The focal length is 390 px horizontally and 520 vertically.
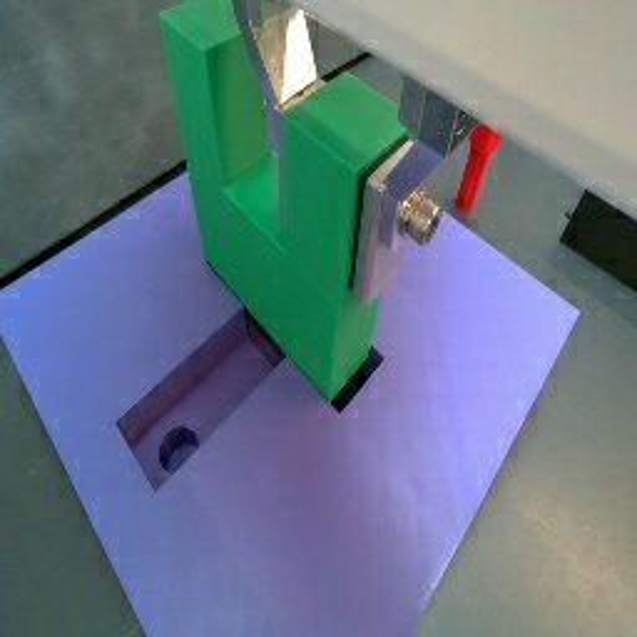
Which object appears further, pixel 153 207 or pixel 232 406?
pixel 153 207

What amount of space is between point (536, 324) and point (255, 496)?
16.2 cm

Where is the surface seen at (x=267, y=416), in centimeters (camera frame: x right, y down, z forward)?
(-2.0, 3.3, 17.9)

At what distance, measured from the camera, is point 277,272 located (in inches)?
6.59

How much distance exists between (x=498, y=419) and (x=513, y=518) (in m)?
0.061

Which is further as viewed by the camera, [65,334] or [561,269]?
[561,269]

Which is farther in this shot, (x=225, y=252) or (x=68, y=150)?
(x=68, y=150)

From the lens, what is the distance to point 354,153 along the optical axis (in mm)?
114

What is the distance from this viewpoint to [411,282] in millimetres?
222

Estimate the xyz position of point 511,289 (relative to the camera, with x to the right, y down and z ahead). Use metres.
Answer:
(0.114, -0.013, 0.221)

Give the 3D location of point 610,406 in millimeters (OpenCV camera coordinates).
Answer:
(193, 41, 249)

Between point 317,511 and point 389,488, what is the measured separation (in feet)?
0.103

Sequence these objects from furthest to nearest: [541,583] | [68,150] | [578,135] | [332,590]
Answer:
[68,150] → [541,583] → [332,590] → [578,135]

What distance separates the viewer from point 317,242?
0.137m

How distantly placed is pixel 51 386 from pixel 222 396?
8.0cm

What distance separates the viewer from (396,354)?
0.649ft

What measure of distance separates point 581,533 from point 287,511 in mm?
167

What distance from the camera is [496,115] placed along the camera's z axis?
67 mm

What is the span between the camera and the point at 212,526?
0.155 meters

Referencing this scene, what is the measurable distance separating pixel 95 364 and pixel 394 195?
15.8cm

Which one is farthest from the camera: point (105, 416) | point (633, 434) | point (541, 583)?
point (633, 434)

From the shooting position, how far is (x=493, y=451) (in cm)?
17.4

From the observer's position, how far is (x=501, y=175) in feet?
1.207
